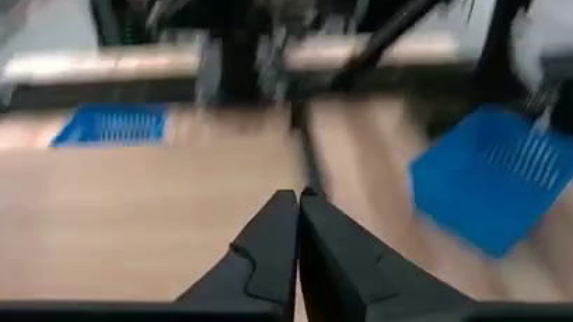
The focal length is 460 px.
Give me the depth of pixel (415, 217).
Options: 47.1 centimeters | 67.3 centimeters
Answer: 47.1 centimeters
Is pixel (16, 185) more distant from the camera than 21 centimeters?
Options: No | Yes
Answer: Yes
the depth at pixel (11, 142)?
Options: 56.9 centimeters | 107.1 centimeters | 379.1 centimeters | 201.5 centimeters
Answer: 56.9 centimeters
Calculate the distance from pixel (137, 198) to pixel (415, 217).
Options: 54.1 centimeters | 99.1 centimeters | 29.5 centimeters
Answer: 29.5 centimeters
